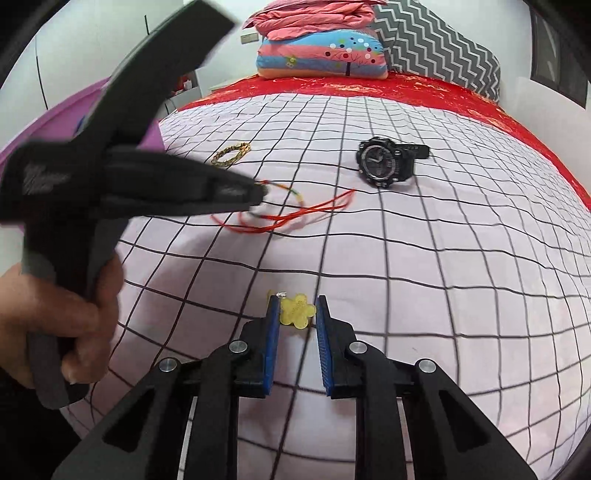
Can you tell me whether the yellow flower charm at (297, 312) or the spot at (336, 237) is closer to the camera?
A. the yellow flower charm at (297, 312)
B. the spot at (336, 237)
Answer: A. the yellow flower charm at (297, 312)
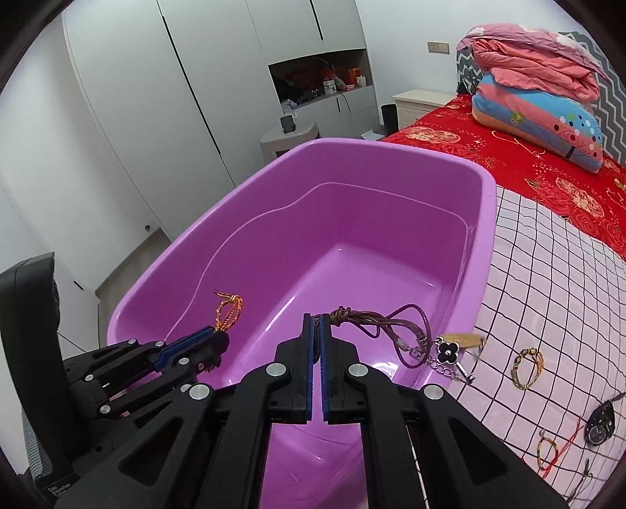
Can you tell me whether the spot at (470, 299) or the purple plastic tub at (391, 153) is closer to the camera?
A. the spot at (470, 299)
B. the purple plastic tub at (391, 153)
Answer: A. the spot at (470, 299)
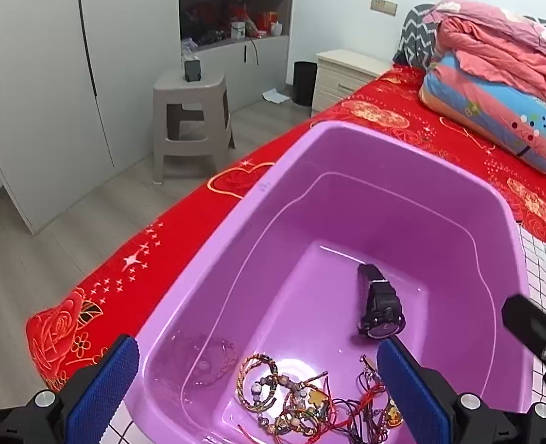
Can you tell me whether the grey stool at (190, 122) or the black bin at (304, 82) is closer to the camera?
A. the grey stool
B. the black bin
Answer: A. the grey stool
